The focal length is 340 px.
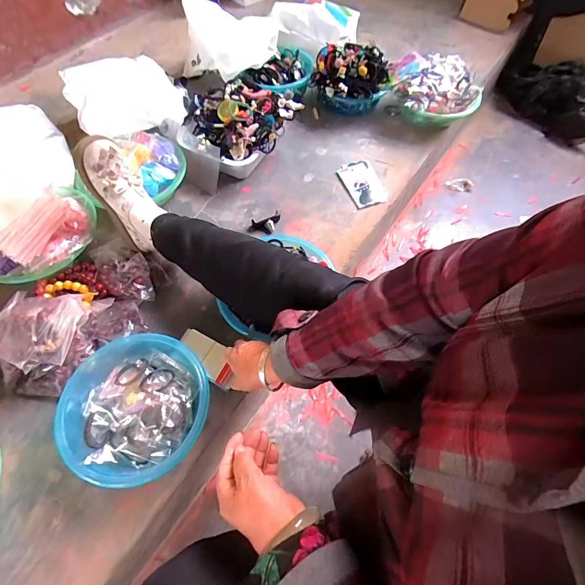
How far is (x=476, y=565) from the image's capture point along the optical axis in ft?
0.585

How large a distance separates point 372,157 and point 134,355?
29.53 inches

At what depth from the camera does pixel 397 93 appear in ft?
2.992

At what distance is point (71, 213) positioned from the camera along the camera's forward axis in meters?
0.664

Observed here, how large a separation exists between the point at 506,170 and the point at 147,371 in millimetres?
1259

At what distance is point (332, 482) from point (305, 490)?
0.207 feet

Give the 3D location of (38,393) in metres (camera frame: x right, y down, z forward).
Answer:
(-0.441, 0.175, 0.585)

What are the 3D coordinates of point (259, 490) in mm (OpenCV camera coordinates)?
(-32, 190, 324)

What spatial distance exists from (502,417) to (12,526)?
2.248 feet

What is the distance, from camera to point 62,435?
0.497 metres

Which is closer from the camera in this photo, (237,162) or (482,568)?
(482,568)

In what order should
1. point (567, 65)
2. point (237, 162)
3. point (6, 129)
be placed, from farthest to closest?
point (567, 65)
point (6, 129)
point (237, 162)

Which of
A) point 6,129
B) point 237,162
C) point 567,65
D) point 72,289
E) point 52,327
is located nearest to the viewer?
point 52,327

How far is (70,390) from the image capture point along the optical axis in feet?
1.838

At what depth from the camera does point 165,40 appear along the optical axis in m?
1.246

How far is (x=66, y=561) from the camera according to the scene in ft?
1.589

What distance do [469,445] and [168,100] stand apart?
1064mm

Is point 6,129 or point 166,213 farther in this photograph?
point 6,129

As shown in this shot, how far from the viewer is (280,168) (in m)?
0.865

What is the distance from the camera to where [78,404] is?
546 millimetres

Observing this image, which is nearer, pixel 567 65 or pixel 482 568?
pixel 482 568

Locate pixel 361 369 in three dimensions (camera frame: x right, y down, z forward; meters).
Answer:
(0.079, 0.089, 0.386)

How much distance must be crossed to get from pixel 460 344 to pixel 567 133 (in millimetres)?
1399
